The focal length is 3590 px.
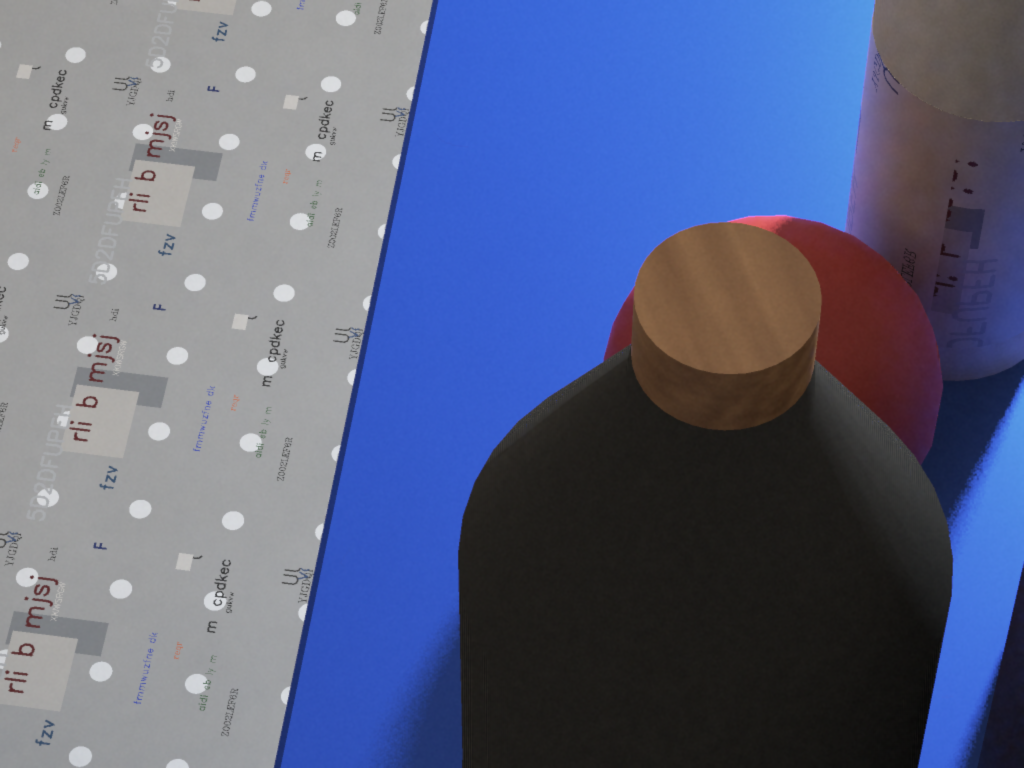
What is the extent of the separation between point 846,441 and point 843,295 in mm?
265

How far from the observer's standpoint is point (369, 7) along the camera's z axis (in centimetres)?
215.3

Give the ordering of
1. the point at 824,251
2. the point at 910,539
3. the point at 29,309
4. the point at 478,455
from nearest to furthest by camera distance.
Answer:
the point at 910,539 → the point at 824,251 → the point at 478,455 → the point at 29,309

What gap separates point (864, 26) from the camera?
1009 millimetres

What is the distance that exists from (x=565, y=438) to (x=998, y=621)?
315 mm

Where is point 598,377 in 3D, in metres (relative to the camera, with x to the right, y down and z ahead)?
(0.015, -0.001, 0.609)

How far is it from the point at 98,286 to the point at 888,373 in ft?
4.00

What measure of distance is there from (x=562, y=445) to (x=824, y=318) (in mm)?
259

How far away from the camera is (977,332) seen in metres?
0.92

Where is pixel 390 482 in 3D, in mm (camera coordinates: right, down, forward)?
(-31, 25, 922)

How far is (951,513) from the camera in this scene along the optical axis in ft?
3.01

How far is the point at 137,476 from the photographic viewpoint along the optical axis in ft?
6.44

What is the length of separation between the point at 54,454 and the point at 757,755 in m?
1.39

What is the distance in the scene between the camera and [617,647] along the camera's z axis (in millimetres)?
605

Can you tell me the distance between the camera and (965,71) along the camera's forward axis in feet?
2.75

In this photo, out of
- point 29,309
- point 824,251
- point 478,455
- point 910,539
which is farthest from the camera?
point 29,309

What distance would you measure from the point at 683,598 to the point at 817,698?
1.26 inches

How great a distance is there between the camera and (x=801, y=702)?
0.61 m

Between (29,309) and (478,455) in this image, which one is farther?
(29,309)

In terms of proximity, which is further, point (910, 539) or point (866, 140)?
point (866, 140)

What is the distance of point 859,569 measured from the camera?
60.6 cm

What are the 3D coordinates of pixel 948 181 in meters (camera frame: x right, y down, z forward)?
(0.106, -0.049, 0.873)

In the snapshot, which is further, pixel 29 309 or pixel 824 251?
pixel 29 309
